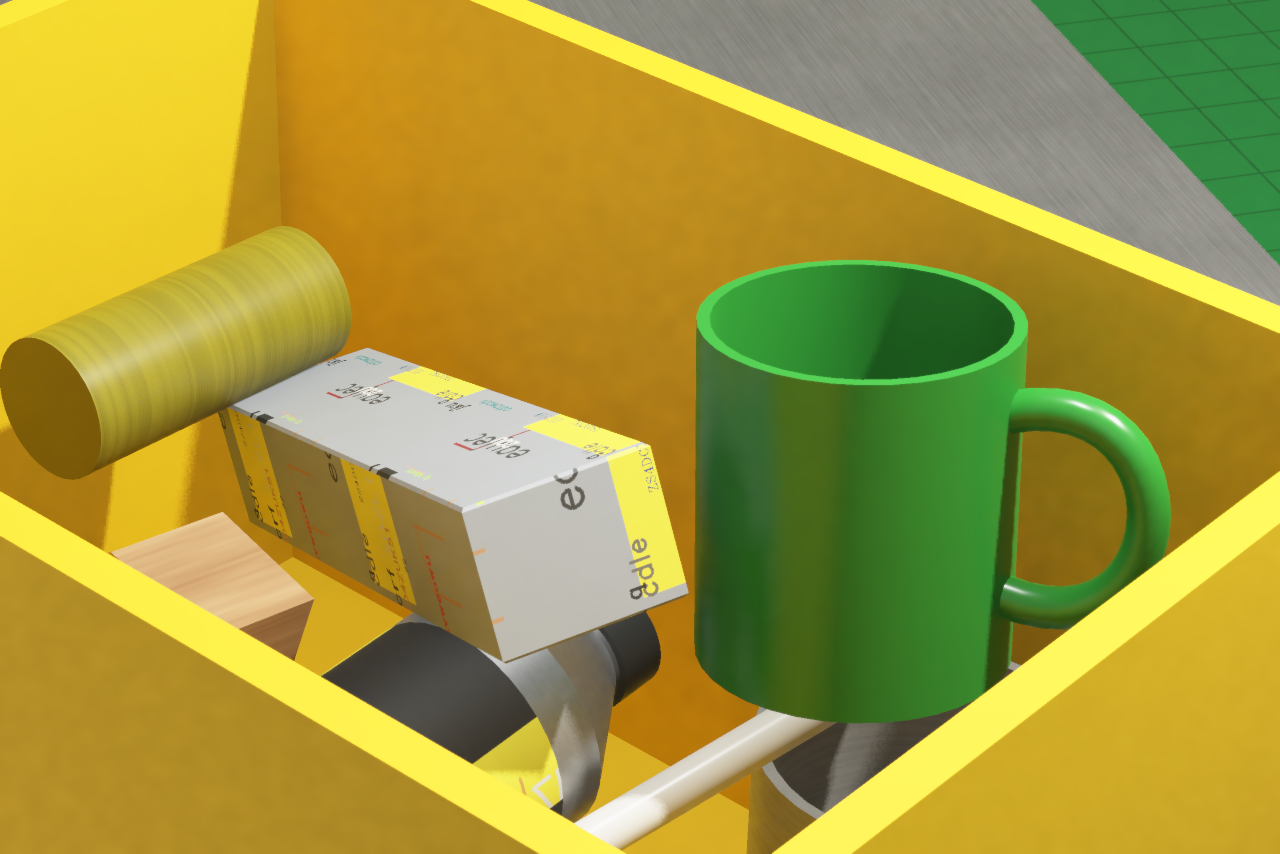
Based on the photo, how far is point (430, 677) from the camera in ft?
2.521

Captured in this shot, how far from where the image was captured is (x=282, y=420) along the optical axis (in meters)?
0.859

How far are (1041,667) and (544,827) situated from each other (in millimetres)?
109

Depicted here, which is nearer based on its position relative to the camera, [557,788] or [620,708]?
[557,788]

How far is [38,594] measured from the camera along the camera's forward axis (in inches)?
26.95

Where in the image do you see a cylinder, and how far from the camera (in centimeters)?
(174, 351), 86.5 centimeters

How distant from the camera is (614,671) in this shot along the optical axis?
81.4 centimetres

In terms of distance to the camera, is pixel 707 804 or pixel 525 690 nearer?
pixel 525 690

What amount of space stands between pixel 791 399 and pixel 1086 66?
2.193ft

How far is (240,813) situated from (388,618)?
36.8 centimetres

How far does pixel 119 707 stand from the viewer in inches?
26.82

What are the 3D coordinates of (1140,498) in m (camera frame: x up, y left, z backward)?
(-0.016, -0.111, -0.751)

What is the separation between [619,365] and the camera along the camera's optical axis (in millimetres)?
922

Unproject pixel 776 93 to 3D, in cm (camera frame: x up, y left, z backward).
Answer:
(13.3, -5.4, -134.8)

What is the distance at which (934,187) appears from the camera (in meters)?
0.821

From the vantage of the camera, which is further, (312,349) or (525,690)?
(312,349)

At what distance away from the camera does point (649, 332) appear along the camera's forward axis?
35.77 inches

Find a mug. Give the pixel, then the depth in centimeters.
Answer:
[881, 490], 74.4 centimeters

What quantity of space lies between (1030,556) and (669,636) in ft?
0.465
